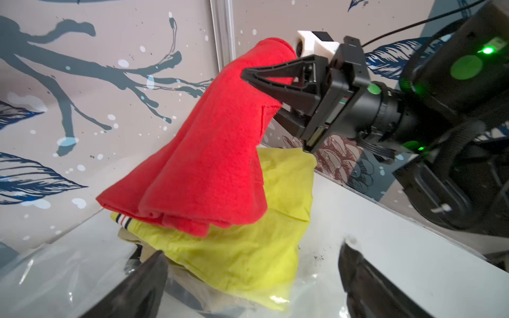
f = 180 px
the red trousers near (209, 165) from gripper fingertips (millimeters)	67
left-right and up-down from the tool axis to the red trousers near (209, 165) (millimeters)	33 left; 21 up
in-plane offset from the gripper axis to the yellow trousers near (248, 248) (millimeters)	7 left; 121 down
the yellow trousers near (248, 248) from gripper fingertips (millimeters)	155
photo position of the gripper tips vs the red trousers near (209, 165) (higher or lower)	lower
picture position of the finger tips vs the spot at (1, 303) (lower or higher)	higher
